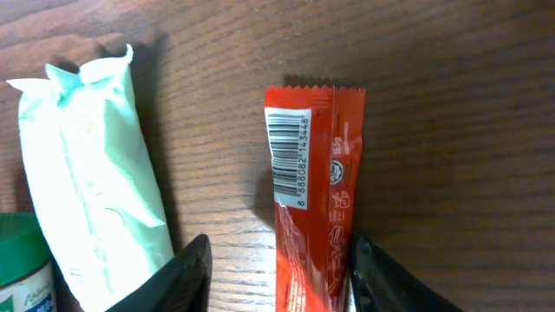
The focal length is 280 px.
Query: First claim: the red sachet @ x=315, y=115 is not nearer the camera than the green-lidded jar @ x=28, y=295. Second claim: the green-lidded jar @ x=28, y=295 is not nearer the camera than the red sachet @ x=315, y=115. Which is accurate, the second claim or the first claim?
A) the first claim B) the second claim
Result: B
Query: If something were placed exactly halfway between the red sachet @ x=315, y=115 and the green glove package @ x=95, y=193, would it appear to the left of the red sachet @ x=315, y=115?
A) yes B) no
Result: A
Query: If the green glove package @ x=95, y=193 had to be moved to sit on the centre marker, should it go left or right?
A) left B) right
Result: B
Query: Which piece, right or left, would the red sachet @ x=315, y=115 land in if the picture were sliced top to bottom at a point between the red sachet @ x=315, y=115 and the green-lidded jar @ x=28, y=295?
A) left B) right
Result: B
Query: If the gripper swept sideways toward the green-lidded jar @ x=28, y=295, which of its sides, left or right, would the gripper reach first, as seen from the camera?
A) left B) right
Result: B
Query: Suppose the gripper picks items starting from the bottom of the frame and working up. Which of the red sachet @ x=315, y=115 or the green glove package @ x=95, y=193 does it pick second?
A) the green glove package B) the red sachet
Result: B
